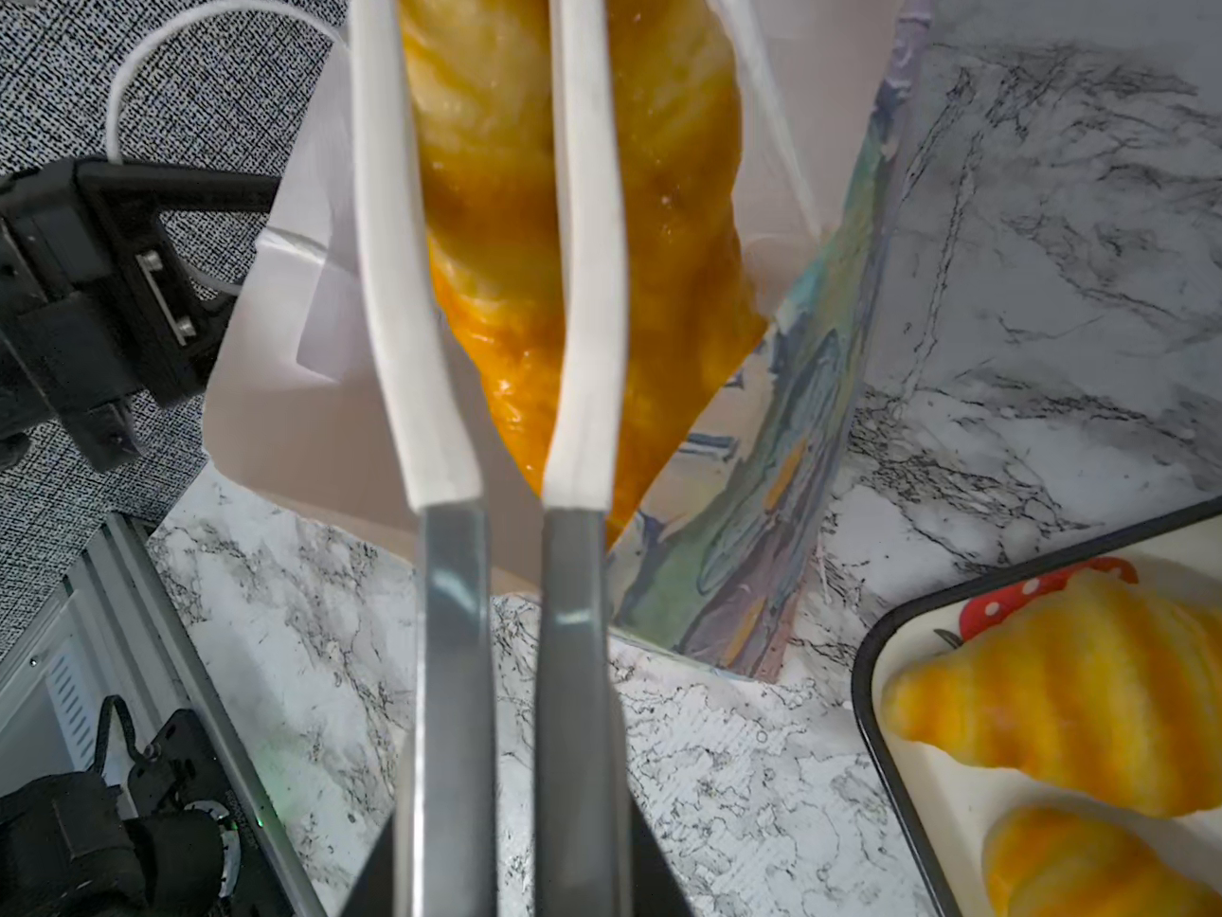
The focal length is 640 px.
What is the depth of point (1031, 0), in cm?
38.1
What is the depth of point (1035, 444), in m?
0.309
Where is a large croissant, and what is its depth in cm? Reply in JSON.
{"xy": [1134, 696], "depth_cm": 22.8}
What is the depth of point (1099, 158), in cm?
33.8
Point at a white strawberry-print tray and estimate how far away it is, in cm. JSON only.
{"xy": [1185, 558], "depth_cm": 26.6}
